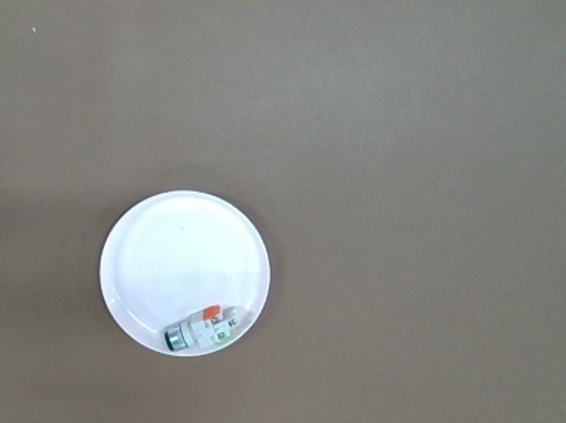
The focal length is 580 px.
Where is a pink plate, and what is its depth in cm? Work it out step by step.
Pixel: (167, 260)
Endpoints: (100, 273), (271, 273)
Size in pixels = 271 - 100 = 171 px
Real size ≈ 18.6 cm
Distance = focal length · real size / size in pixels = 580 · 18.6 / 171 = 63.1 cm
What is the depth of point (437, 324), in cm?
64.0
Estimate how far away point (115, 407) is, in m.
0.67
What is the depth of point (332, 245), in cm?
62.9
